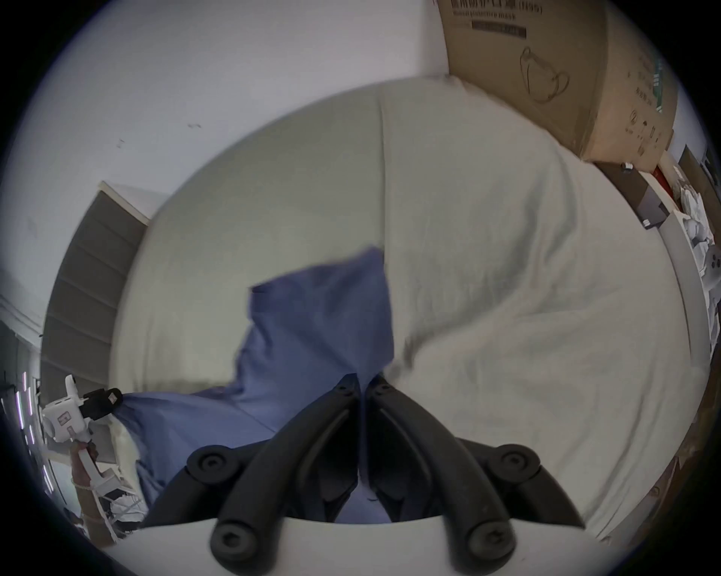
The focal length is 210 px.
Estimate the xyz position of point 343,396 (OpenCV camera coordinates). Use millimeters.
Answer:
(-7, 46, 83)

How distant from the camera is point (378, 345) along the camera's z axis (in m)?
0.184

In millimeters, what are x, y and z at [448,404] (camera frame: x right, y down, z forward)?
(73, 98, 152)

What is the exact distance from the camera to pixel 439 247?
0.681 feet

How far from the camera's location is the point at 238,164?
458 mm

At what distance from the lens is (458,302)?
18.2 cm

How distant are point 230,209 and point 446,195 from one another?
38.9cm

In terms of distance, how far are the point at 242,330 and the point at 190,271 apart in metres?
0.216

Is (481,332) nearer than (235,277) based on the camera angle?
Yes

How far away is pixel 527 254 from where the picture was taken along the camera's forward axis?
178 millimetres

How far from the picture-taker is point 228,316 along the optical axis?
0.831 ft

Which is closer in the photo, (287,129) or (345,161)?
(345,161)

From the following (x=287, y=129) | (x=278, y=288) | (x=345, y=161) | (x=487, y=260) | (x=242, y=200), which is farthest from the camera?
(x=287, y=129)

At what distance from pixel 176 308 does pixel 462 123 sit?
0.636 m

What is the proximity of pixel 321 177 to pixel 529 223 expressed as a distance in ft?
0.983

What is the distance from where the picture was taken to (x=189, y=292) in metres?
0.304

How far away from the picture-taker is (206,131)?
505mm

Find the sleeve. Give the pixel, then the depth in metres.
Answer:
[324,311], 0.202 metres
